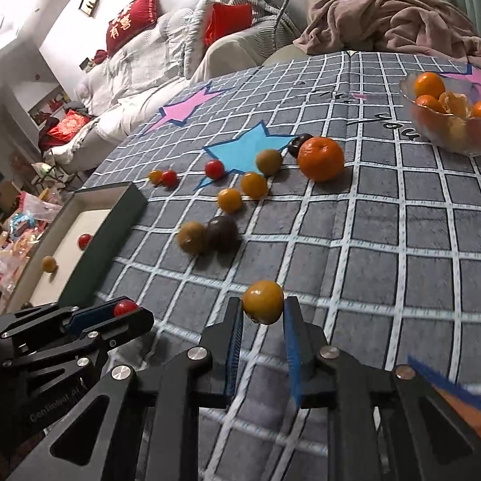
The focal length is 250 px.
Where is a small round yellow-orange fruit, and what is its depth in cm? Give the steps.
Position in the image: (262, 302)
Edges: (241, 302), (283, 302)
Apparent size = 283 - 241 = 42 px
Physical size ~ 2.0 cm
Depth = focal length * physical size / apparent size = 250 * 2.0 / 42 = 11.9 cm
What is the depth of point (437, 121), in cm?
16.4
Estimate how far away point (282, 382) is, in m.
0.125
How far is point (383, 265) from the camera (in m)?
0.145
